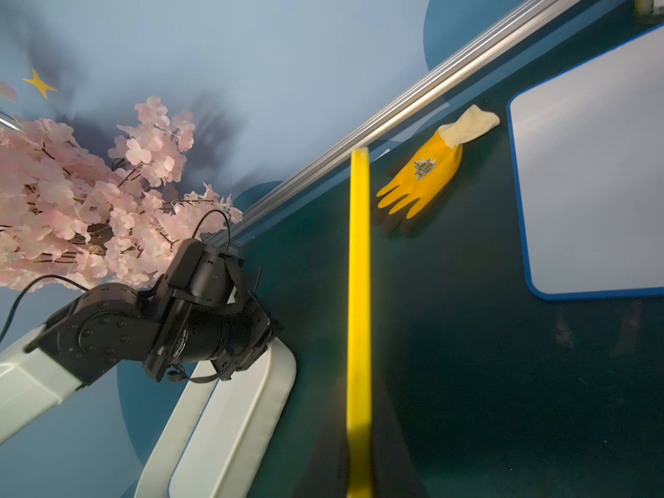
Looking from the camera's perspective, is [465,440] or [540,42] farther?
[540,42]

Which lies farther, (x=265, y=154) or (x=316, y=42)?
(x=265, y=154)

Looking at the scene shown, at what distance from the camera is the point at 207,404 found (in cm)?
64.3

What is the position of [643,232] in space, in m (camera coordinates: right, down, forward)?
(0.282, -0.014, 0.234)

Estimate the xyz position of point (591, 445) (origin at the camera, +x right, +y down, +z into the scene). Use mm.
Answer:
(202, 142, 210)

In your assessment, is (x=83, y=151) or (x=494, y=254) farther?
(x=83, y=151)

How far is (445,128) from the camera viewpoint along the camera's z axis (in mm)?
440

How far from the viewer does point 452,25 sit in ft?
1.36

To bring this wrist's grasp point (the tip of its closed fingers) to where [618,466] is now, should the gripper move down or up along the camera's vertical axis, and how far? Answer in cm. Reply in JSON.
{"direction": "down", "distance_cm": 10.1}

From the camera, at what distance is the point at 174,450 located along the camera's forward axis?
2.018 ft

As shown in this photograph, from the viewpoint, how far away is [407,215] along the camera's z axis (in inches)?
16.98

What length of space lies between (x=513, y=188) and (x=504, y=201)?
0.02m

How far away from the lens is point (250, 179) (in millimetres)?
739

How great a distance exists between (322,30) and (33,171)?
1.689 feet

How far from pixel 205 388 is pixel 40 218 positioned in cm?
41.9

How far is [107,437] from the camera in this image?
2.097 feet

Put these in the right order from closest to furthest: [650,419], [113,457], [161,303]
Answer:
[650,419]
[161,303]
[113,457]

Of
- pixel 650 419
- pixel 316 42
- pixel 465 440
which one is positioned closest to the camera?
pixel 650 419

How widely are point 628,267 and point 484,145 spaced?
237 millimetres

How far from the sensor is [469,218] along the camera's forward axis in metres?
0.37

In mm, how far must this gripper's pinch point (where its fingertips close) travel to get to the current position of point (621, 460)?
247

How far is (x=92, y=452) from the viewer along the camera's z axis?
620 mm

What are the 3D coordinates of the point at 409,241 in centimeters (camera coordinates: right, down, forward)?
(12.2, -1.2, 43.0)

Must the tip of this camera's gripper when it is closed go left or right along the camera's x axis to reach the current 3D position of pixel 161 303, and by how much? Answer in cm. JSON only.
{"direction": "left", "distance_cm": 18.5}

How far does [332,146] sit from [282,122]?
0.382 ft

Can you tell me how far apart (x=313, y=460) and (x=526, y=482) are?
0.27m

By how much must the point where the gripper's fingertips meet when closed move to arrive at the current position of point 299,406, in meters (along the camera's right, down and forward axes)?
(-0.055, 0.180, 0.351)
